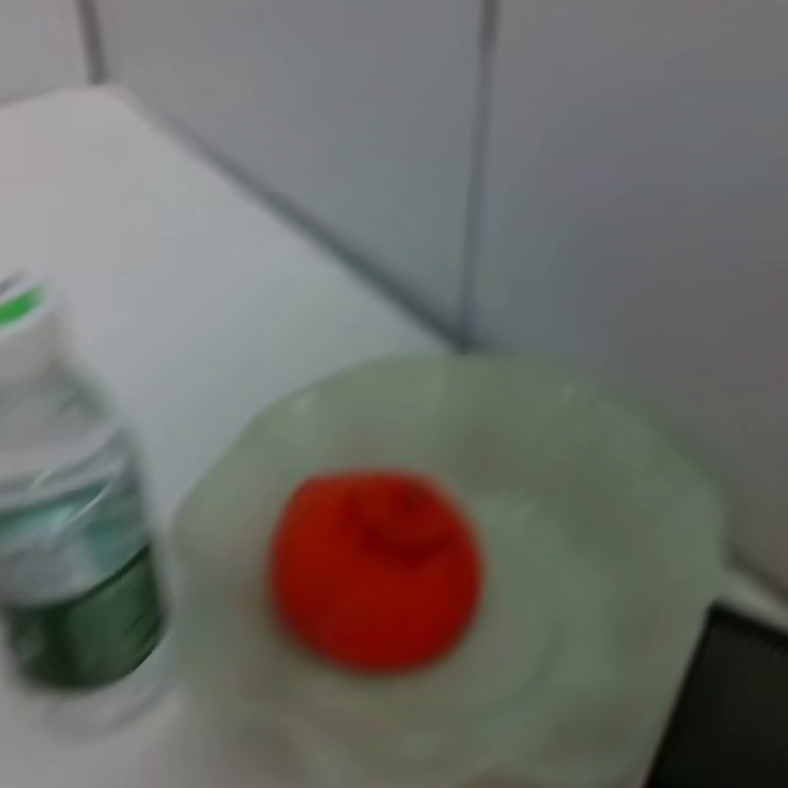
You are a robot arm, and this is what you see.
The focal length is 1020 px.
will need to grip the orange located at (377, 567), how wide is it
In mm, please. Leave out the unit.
81
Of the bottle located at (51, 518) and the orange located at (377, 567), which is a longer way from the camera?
orange
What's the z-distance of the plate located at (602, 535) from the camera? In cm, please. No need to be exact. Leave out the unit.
45
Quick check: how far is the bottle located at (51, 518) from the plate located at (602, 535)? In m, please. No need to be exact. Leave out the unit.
0.23
